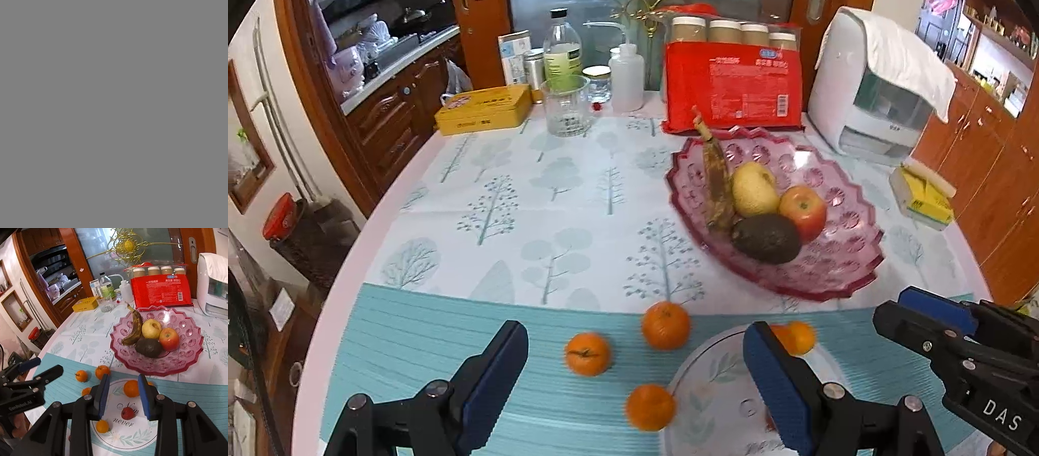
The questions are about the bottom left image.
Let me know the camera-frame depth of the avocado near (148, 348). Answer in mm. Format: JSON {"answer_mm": 278}
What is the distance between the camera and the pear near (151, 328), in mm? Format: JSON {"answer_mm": 310}
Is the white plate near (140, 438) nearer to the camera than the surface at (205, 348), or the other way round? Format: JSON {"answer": "white plate near (140, 438)"}
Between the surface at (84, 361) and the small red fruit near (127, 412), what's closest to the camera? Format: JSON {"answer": "small red fruit near (127, 412)"}
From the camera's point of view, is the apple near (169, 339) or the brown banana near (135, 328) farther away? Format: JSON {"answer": "brown banana"}
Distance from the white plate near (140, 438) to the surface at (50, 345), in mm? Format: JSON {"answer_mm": 609}
